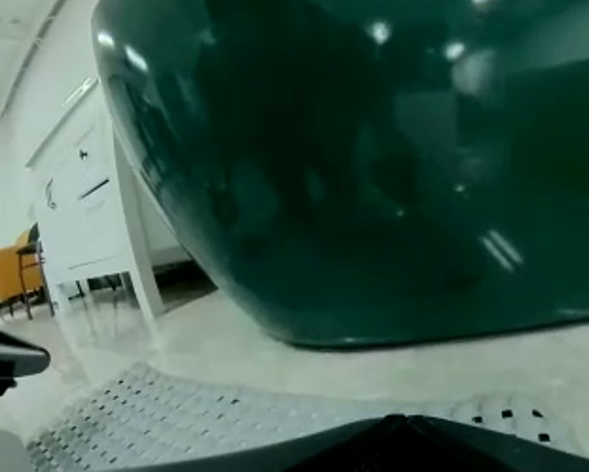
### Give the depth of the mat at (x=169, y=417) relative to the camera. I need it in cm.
roughly 36.6 centimeters

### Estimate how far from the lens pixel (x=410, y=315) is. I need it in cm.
roughly 34.9 centimeters

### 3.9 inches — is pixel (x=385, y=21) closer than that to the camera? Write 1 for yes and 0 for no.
0

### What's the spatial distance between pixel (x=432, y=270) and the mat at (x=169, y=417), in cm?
roughly 40.5 centimeters

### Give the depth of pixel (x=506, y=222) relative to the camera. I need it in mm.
roughly 253 millimeters

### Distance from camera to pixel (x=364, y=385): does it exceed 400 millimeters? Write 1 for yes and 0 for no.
0

